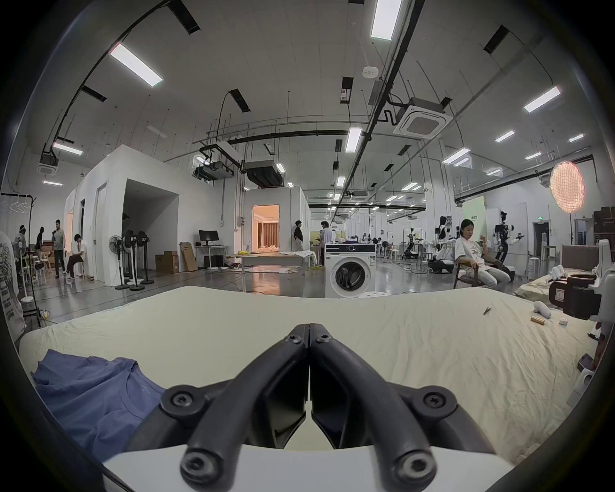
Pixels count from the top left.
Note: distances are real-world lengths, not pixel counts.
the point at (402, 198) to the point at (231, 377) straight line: 905 centimetres
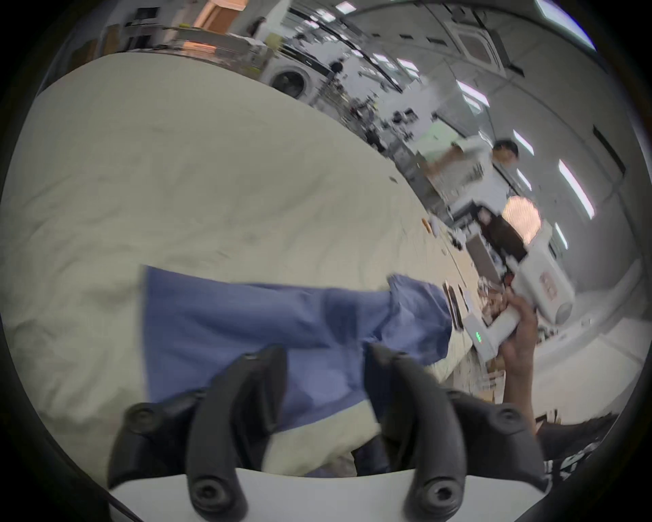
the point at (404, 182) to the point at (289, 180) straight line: 102 centimetres
